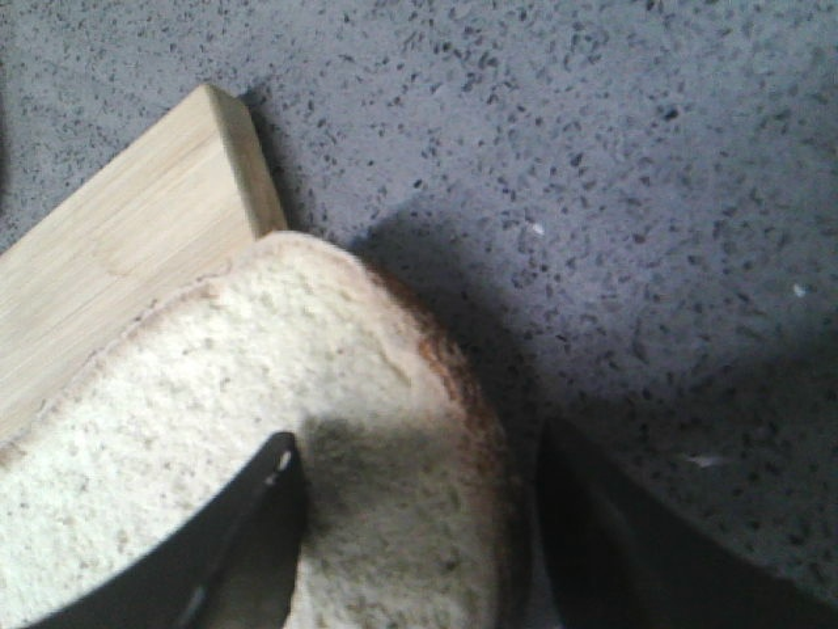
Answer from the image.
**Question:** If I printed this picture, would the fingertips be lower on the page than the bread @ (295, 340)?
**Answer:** yes

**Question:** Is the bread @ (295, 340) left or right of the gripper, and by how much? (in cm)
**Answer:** left: 2.7

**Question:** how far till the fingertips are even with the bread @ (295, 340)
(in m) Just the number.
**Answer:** 0.020

